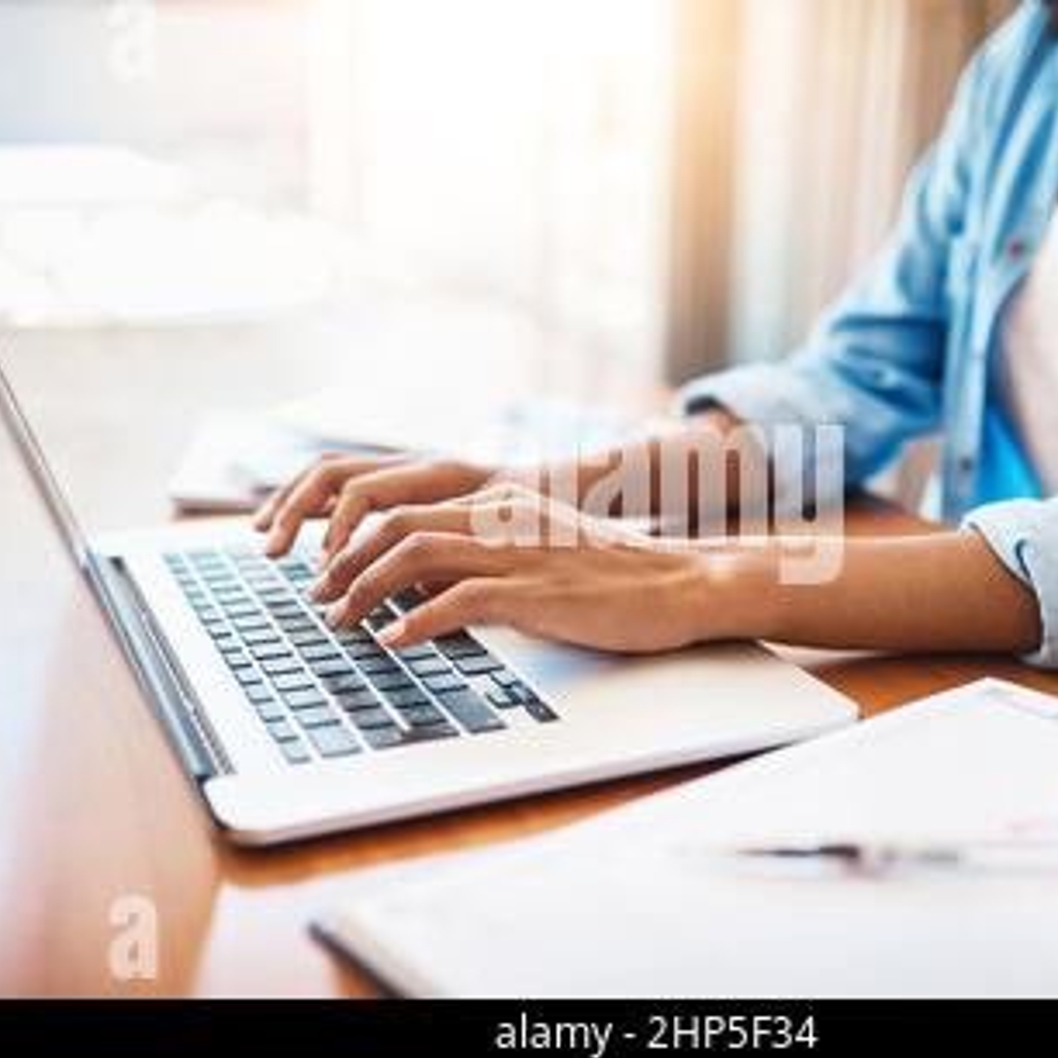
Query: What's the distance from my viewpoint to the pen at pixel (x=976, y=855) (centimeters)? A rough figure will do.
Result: Somewhere near 78 centimeters.
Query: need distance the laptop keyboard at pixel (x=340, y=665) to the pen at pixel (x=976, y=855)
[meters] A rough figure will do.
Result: I get 0.29 meters.
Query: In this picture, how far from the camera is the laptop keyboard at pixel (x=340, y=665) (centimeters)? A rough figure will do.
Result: I'd estimate 94 centimeters.
